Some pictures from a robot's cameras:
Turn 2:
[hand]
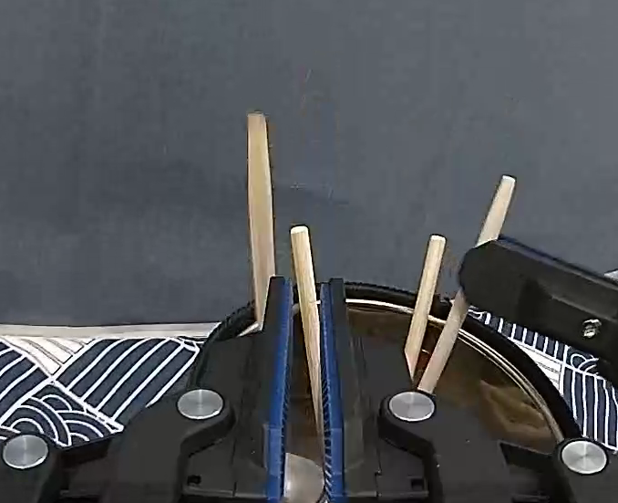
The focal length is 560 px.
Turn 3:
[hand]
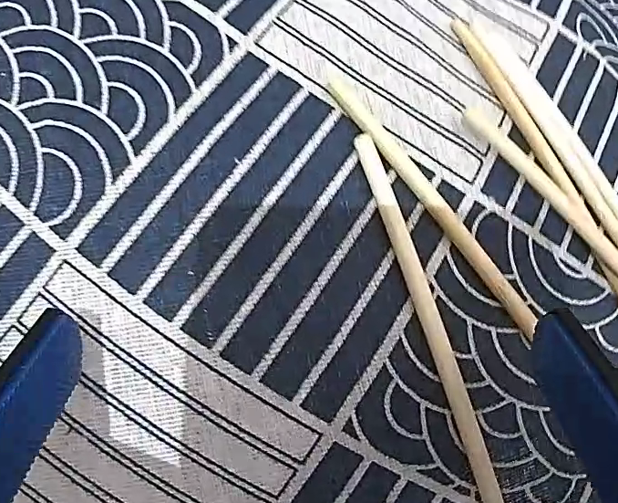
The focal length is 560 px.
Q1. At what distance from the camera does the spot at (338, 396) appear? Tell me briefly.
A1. It's roughly 13.0 cm from the lens.

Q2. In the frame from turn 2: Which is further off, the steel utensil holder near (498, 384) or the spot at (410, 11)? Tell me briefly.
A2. I think the spot at (410, 11).

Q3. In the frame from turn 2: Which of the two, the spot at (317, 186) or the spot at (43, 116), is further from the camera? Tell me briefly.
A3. I'd go with the spot at (317, 186).

